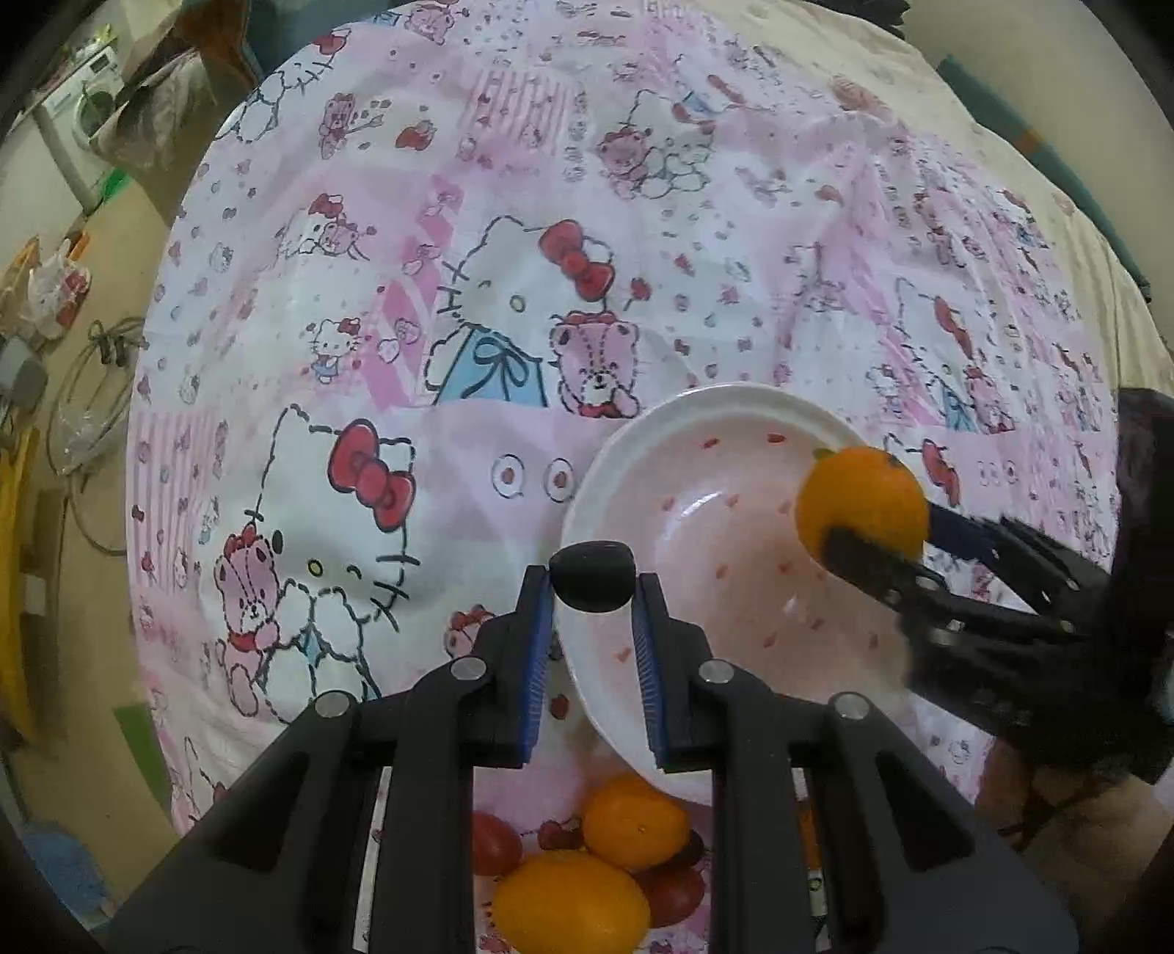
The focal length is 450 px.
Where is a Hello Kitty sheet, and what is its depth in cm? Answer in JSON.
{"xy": [439, 293], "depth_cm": 21.0}
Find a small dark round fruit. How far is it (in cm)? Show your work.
Location: (591, 574)
Edges: (588, 541), (599, 613)
Size in pixels = √((599 - 588)² + (613 - 541)²) = 73 px
Physical size ≈ 1.9 cm
Depth = focal length · physical size / size in pixels = 450 · 1.9 / 73 = 11.7 cm
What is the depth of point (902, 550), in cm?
14.5
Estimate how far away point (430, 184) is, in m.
0.232
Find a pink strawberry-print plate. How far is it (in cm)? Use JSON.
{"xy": [734, 588], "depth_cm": 20.2}
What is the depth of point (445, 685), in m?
0.071
